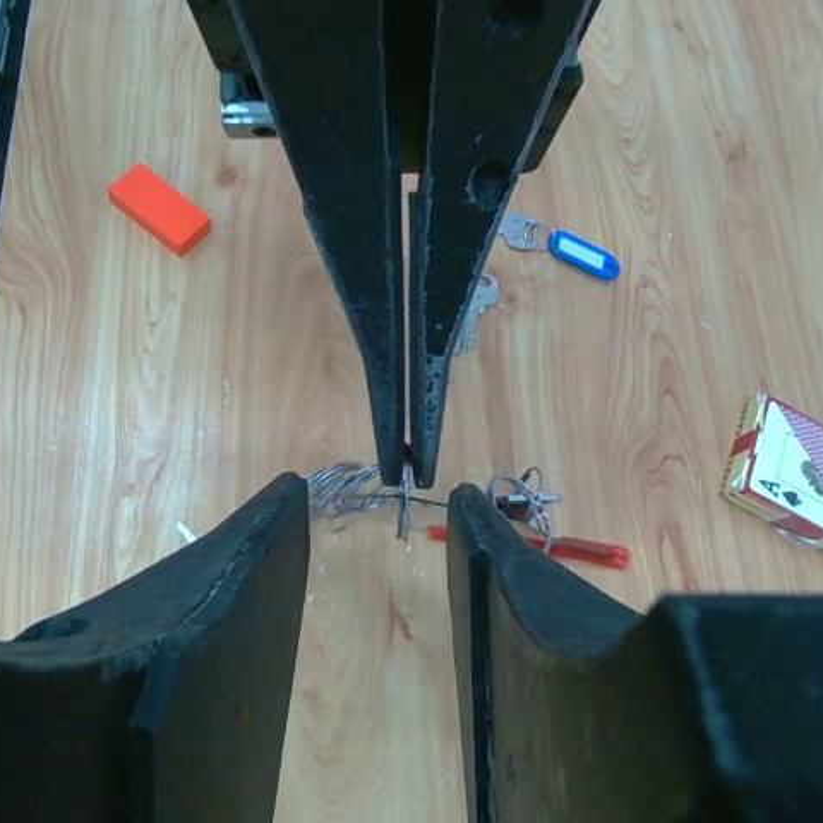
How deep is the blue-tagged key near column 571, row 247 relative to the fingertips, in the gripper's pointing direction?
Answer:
28.1 cm.
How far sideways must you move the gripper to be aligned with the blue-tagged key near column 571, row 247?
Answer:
Right: 10.6 cm.
